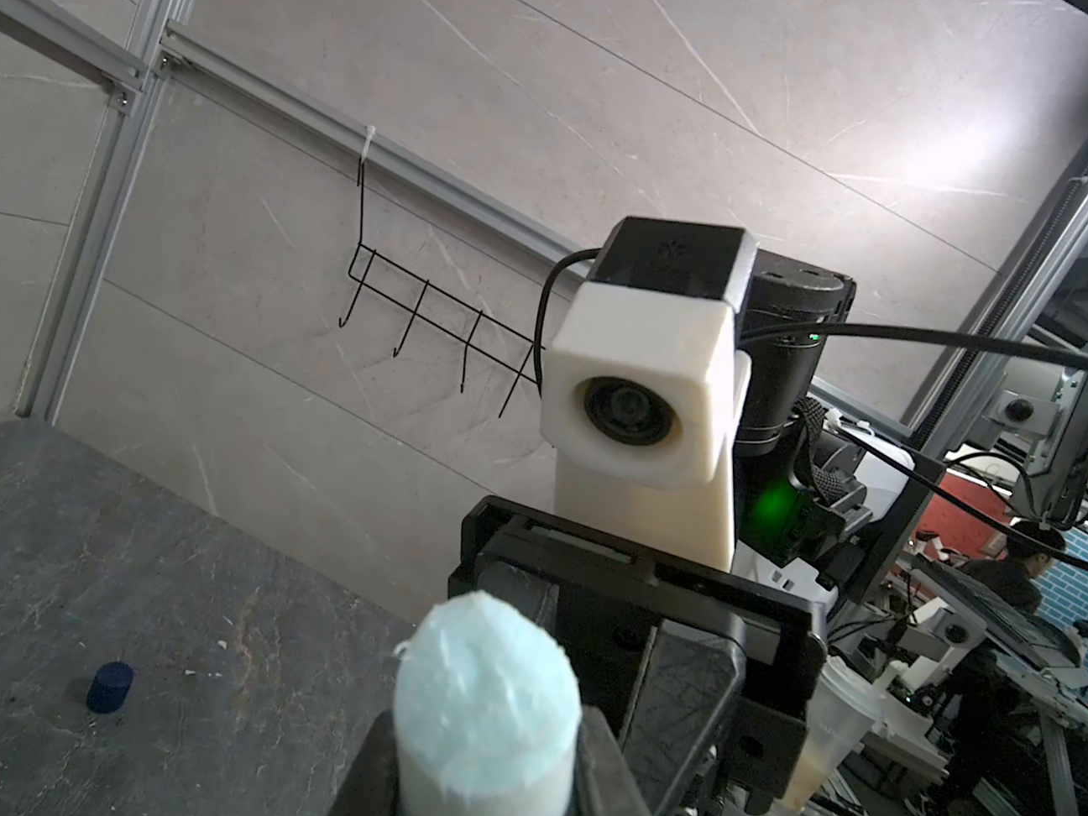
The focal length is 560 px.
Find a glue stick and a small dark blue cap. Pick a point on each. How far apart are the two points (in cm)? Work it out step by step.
Glue stick: at (488, 694), depth ≈ 6.5 cm
Small dark blue cap: at (113, 680), depth ≈ 42.7 cm
Offset in the image plane ≈ 32.4 cm
Depth offset = 42.7 − 6.5 = 36.2 cm
Straight-line distance = √(offset in the image plane² + depth offset²) = √(32.4² + 36.2²) = 48.6 cm
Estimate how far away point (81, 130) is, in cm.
65.0
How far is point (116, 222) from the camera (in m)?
0.72
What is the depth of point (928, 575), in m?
0.69
